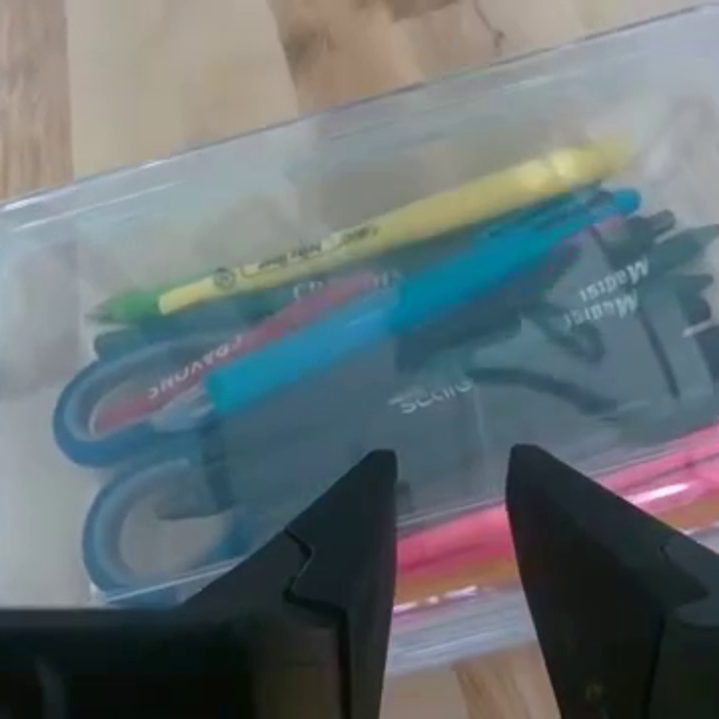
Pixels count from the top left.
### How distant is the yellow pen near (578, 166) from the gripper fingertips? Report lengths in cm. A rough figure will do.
About 13 cm straight-line.

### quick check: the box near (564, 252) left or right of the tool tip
Should be right.

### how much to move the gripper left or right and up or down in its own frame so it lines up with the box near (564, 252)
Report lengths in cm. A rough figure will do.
Move the gripper 4 cm to the right and 2 cm up.

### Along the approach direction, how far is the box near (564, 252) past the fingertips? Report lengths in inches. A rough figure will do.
The box near (564, 252) is 4 in ahead.

